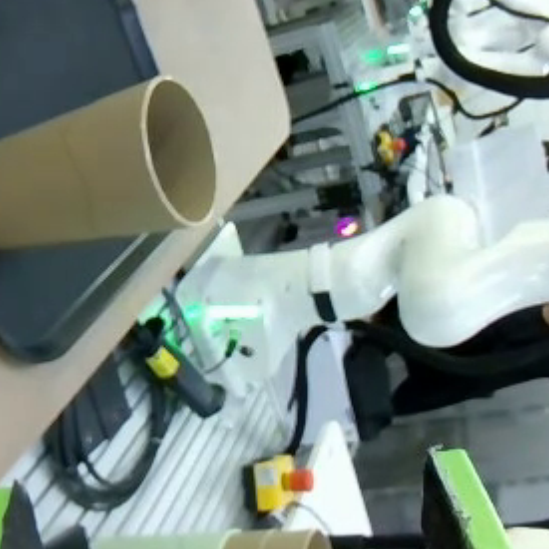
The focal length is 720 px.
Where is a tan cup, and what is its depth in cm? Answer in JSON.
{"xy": [120, 166], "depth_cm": 35.8}
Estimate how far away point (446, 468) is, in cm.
11.9
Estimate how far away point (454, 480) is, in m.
0.115
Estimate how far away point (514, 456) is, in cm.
339.3
